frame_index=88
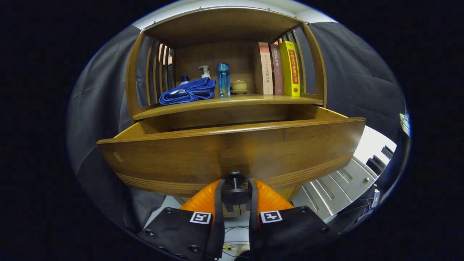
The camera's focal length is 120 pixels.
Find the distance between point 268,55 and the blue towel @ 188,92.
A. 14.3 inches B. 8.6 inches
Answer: A
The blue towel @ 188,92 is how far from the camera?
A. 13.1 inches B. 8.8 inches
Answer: A
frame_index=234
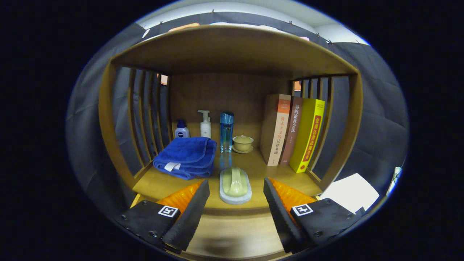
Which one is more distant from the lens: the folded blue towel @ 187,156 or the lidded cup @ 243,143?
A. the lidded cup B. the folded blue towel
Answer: A
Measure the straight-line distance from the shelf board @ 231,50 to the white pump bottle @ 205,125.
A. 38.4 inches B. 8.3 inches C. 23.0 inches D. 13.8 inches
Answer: D
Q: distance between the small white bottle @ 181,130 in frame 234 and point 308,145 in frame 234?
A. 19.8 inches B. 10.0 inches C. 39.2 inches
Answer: A
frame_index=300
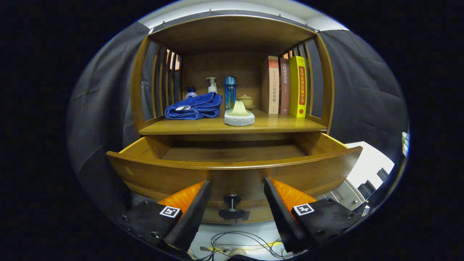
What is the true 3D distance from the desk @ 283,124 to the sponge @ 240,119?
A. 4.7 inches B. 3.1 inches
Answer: A
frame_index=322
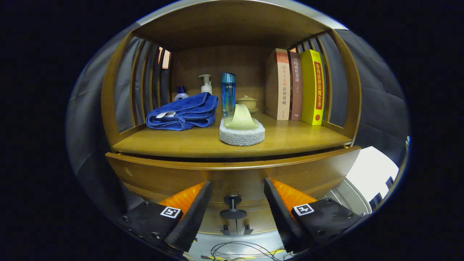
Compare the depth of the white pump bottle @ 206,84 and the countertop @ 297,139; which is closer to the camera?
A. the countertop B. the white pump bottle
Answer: A
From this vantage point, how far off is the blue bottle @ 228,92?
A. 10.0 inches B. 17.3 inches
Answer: B
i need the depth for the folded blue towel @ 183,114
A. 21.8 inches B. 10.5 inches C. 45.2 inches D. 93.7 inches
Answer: B
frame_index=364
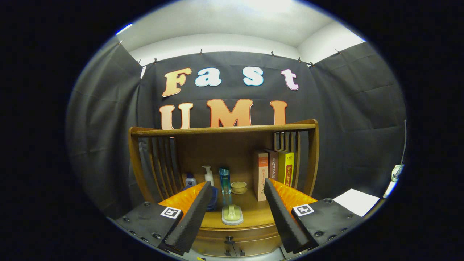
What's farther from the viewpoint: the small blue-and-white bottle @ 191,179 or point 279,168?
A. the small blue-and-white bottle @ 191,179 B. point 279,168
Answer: A
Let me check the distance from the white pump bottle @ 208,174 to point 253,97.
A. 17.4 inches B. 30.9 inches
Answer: B
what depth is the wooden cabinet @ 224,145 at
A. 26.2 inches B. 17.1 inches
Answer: A
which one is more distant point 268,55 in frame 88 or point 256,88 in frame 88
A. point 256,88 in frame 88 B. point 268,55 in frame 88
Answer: A
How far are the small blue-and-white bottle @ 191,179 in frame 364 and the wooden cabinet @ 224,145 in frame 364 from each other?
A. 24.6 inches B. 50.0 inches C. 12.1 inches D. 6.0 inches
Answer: C
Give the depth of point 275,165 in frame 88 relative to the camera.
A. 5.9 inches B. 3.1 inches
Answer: A
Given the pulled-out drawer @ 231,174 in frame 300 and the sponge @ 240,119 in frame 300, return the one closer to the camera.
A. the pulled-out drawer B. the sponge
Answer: A
